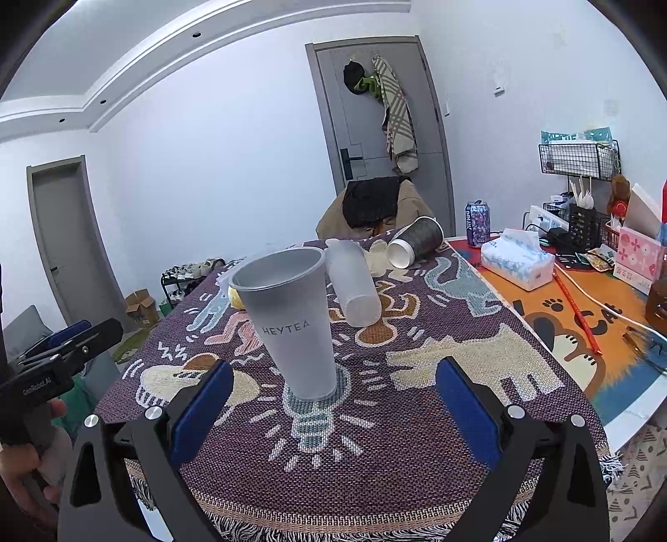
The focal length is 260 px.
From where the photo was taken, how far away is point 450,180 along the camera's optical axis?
1.714 metres

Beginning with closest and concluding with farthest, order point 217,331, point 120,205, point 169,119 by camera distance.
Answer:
point 217,331, point 169,119, point 120,205

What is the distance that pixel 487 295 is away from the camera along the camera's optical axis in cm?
36.6

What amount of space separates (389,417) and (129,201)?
2.781 metres

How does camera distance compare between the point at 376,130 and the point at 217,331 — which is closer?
the point at 217,331

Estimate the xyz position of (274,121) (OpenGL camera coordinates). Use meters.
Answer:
(-0.435, 1.228, -1.591)

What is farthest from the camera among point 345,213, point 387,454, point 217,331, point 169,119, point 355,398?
point 169,119

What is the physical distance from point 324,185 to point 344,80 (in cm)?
85.2

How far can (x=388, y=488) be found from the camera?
155 millimetres

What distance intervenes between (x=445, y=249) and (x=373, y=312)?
0.333 meters

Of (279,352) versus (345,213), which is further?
(345,213)

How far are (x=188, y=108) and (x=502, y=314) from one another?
2431mm

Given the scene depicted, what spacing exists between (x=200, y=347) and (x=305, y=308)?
0.980ft

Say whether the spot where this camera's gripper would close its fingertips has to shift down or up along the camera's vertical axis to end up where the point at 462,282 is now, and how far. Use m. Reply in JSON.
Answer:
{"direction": "up", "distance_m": 0.043}

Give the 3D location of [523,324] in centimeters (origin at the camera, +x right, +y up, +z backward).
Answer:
(25.4, -5.2, -27.1)

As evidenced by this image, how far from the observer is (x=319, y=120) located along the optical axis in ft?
5.198

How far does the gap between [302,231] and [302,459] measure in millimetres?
1871

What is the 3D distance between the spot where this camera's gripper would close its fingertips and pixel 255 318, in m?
0.102

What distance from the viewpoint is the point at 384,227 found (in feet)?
3.653

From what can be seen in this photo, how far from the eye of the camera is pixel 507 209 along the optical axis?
3.479ft

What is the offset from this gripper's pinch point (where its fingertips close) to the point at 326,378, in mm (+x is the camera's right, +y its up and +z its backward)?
(-8, -58, -121)

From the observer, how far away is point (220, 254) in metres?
2.050

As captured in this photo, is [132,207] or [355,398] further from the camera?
[132,207]

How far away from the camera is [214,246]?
79.59 inches

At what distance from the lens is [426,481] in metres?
0.152

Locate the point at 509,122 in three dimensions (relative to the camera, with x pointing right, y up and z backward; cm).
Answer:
(81.1, 75.5, -78.6)

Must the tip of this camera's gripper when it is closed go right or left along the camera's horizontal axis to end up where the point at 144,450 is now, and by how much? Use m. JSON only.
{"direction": "left", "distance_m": 0.054}
